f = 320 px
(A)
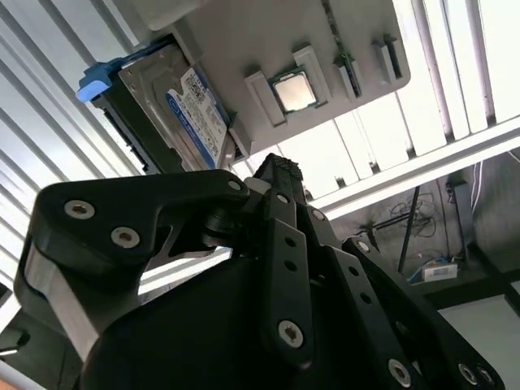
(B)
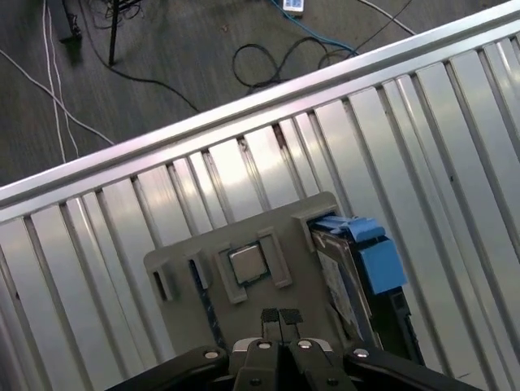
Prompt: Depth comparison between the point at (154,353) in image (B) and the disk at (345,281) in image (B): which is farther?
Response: The point at (154,353) in image (B).

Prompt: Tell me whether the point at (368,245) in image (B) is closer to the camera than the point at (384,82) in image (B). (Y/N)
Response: Y.

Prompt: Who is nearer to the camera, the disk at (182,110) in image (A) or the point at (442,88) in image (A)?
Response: The disk at (182,110) in image (A).

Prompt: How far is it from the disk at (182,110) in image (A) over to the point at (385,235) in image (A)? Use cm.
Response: About 139.9 cm.

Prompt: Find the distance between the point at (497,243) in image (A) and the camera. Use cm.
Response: About 144.9 cm.

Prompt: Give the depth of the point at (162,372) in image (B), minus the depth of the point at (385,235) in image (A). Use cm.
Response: -134.4 cm.

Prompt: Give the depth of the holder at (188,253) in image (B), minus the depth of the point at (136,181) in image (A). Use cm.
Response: 23.0 cm.

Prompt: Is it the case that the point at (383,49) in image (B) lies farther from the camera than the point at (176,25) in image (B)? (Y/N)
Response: N.

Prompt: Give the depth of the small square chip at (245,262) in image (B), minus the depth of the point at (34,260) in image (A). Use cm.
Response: 24.8 cm.

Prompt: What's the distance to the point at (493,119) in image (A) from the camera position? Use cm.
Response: About 32.3 cm.

